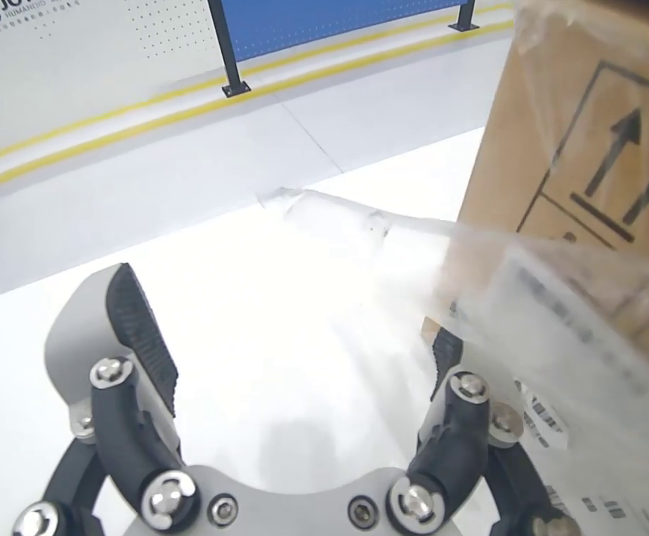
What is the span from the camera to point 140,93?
5.211ft

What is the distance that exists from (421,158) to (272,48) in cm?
178.9

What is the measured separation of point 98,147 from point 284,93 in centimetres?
96.5

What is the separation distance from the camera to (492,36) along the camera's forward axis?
200.3 centimetres

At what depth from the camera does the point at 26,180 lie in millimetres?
1394

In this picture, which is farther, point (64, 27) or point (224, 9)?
point (224, 9)

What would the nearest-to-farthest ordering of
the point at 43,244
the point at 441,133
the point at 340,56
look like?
the point at 43,244 → the point at 441,133 → the point at 340,56

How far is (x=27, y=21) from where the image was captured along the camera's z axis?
1196mm

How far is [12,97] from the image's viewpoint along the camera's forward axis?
4.393 ft

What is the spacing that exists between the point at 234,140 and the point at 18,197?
1.00 metres

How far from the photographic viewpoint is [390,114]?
152.4 cm

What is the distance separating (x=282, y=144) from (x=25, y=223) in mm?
1104

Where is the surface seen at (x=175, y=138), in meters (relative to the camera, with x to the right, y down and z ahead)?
(-0.703, -0.615, 1.523)

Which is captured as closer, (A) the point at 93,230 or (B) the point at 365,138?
(A) the point at 93,230

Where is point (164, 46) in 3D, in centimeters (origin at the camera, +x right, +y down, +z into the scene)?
(-75.4, -105.2, 149.6)

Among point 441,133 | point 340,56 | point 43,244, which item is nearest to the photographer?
point 43,244

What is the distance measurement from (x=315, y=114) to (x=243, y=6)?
633 millimetres

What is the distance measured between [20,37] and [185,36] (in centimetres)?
69.1

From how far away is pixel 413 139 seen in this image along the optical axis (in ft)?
4.58

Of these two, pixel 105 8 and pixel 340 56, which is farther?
pixel 340 56

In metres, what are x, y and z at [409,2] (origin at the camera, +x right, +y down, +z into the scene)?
(0.463, -1.460, 1.858)

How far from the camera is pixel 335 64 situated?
1847 millimetres

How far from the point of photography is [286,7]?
1624 mm
